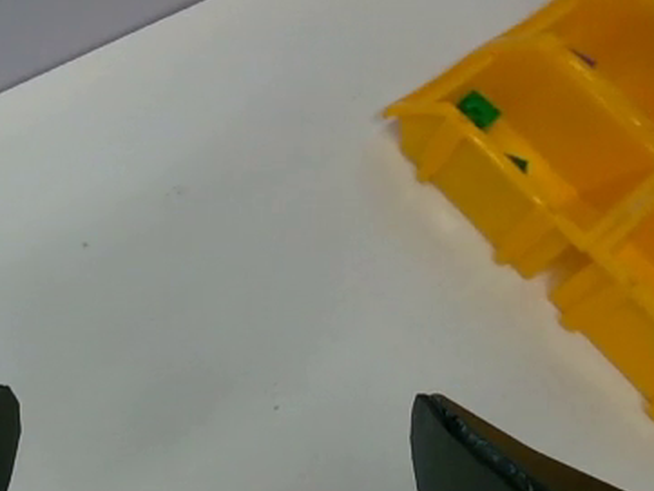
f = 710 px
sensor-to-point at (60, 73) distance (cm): 55.1
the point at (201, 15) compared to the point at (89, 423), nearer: point at (89, 423)
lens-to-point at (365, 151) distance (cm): 59.0
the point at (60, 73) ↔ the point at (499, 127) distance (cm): 36.2
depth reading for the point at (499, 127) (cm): 63.0
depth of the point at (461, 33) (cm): 67.9
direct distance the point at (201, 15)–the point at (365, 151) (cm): 18.3
